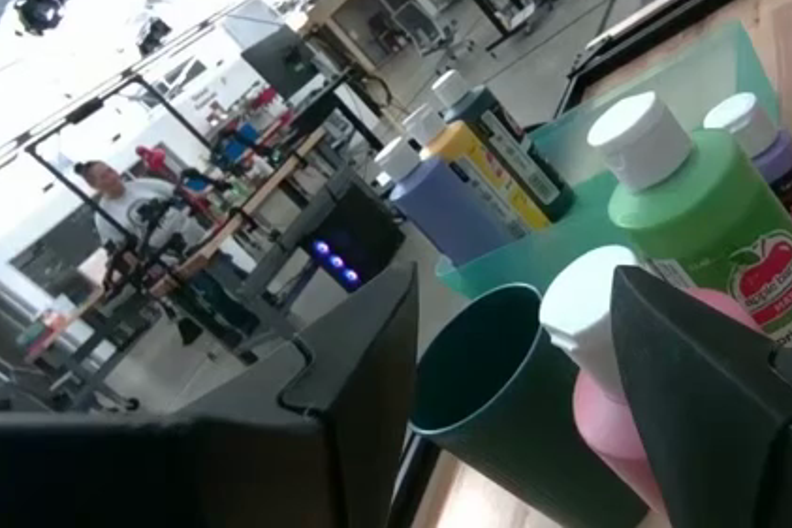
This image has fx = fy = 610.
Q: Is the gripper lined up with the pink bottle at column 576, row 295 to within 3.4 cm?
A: Yep
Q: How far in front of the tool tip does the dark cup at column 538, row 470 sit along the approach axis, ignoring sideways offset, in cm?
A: 9.8
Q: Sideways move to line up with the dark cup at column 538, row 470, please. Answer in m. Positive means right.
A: 0.017
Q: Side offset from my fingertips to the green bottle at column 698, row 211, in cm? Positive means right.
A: 5.9
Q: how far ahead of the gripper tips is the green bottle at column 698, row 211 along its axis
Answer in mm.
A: 77
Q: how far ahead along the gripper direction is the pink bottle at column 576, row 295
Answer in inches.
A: 0.9
